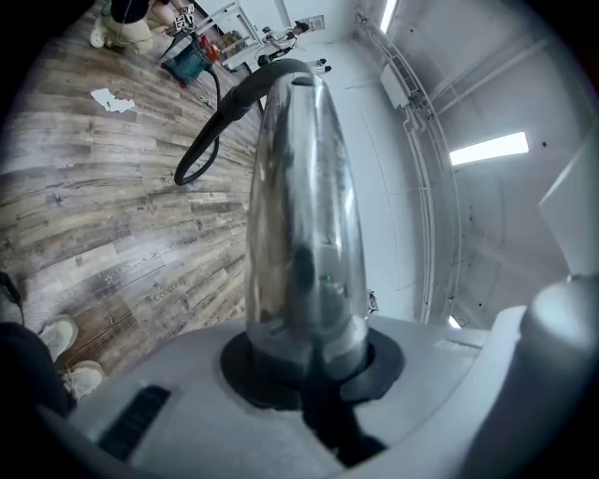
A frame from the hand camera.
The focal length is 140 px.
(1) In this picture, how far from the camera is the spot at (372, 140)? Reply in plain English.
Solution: 2.53 meters or so.
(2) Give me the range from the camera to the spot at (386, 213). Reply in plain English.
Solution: The spot at (386, 213) sits about 2.88 meters away.
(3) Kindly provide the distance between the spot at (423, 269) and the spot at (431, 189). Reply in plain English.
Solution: approx 2.04 meters
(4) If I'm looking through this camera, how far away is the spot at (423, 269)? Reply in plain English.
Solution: Close to 3.02 meters.
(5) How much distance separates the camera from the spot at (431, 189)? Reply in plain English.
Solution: Around 2.26 meters.
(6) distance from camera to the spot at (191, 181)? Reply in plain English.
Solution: About 0.82 meters from the camera.
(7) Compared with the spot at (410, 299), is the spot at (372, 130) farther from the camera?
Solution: No.
